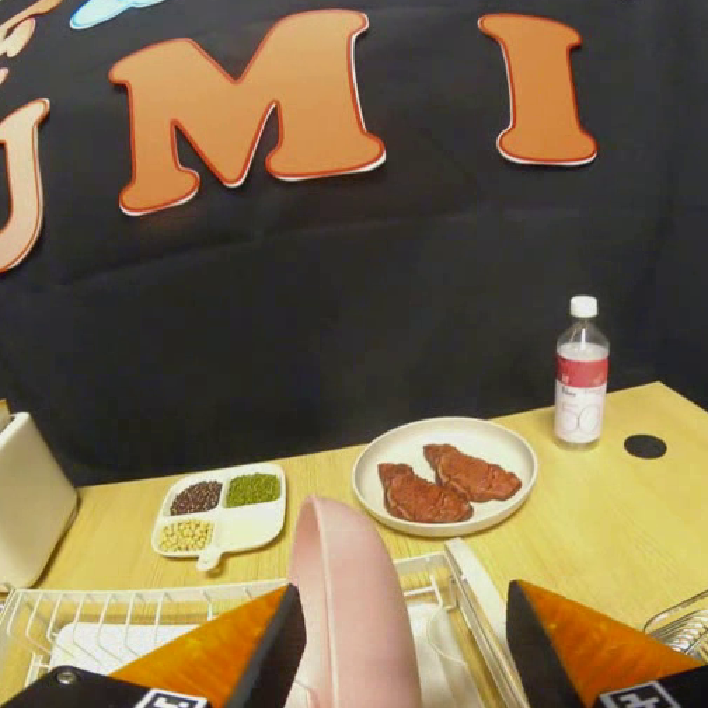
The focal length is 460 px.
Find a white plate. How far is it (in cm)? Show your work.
Location: (482, 439)
Endpoints: (352, 477), (536, 477)
Span in the image = 536 - 352 = 184 px
Actual span: about 19.6 cm
Distance = focal length * actual span / span in the image = 460 * 19.6 / 184 = 49.0 cm
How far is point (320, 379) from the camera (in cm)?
62.8
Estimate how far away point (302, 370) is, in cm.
61.9
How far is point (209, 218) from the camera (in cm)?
50.6
